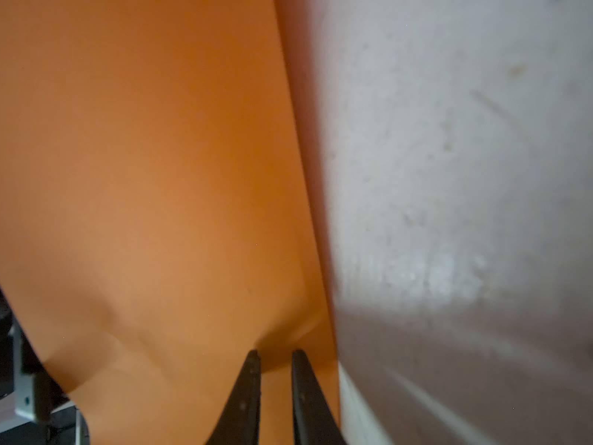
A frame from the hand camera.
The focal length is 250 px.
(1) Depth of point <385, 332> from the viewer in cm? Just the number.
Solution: 7.4
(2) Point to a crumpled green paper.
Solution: no crumpled green paper in view
